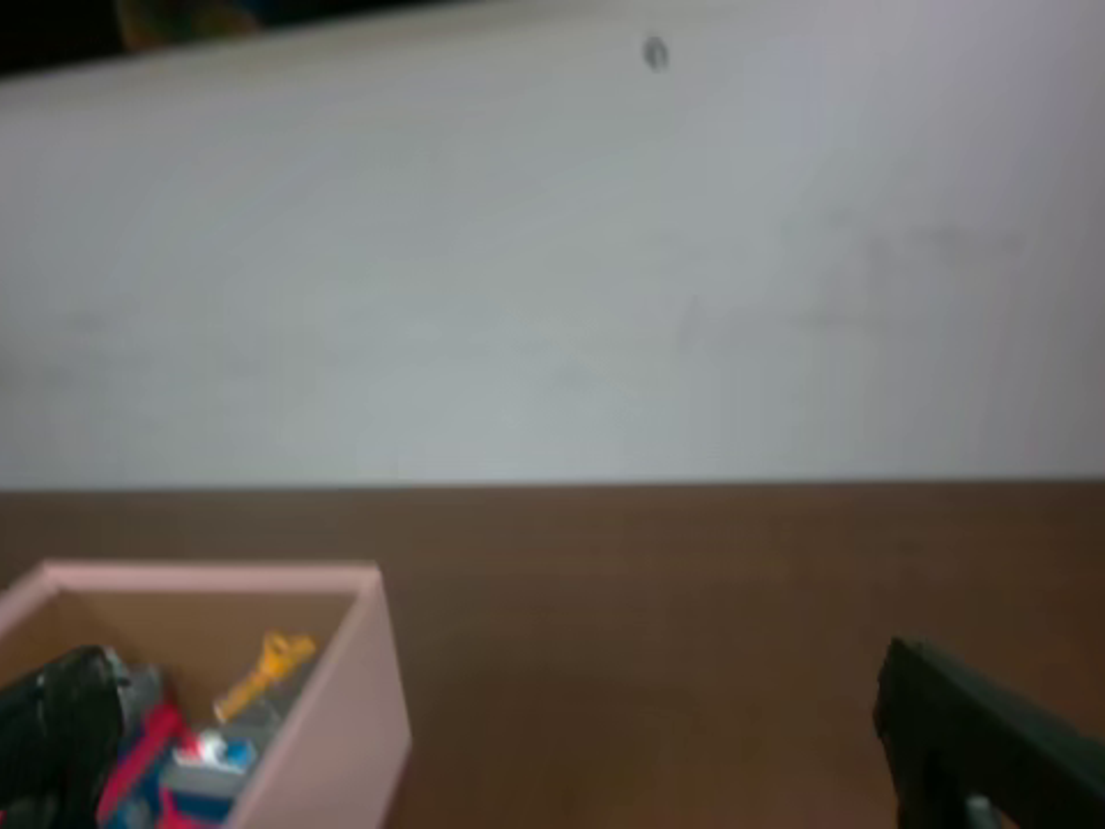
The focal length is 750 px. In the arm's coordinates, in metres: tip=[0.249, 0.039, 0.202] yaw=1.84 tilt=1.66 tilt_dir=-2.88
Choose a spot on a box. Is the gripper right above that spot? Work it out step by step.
Box: pixel (180, 613)
Spot straight below the gripper: below the image
Gap right in the image: about -0.169 m
Gap up in the image: about 0.244 m
Image right, in the arm's axes = (cos(yaw), sin(yaw)) = (cos(1.84), sin(1.84)) = (-0.266, 0.964)
Image up, in the arm's axes = (-sin(yaw), cos(yaw)) = (-0.964, -0.266)
Move = gap right * image right + gap up * image up = -0.169 * (-0.266, 0.964) + 0.244 * (-0.964, -0.266) = (-0.190, -0.228) m
Target = tip + move = (0.249, 0.039) + (-0.190, -0.228) = (0.059, -0.189) m
Length of the move = sqrt((-0.190)^2 + (-0.228)^2) = 0.297 m
Lined up (within 0.02 m)? 0.297 >= 0.02, so no
